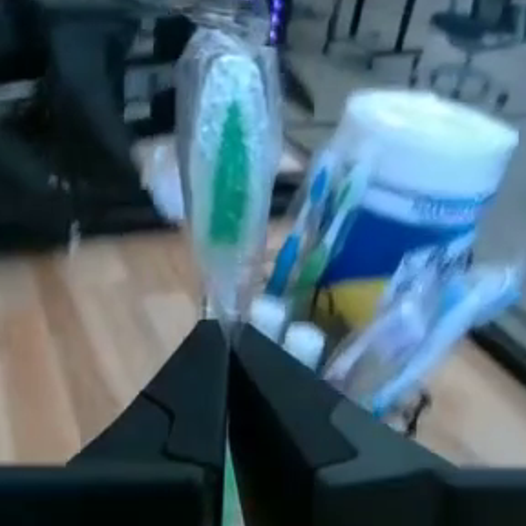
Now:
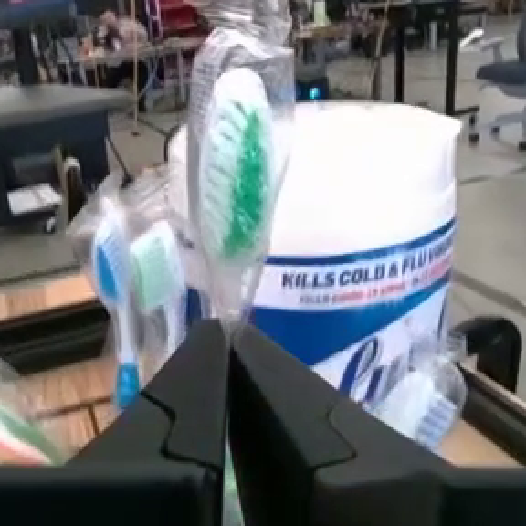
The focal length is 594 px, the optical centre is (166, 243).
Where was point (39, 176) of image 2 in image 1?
out of view
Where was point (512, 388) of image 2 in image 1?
hidden
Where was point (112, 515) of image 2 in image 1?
on the gripper
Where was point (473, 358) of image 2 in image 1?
hidden
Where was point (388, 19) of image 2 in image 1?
out of view
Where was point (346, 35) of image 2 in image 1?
out of view
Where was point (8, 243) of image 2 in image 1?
out of view
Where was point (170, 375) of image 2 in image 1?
on the gripper
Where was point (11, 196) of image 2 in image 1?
out of view
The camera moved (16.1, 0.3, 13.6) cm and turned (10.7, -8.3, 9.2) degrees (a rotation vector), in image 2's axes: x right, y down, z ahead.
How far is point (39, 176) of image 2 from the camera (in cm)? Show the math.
Match in image 1: out of view, so can't triangulate
Estimated depth ~ 367.2 cm
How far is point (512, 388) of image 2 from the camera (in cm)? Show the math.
Match in image 1: hidden, so can't triangulate
Estimated depth ~ 42.0 cm
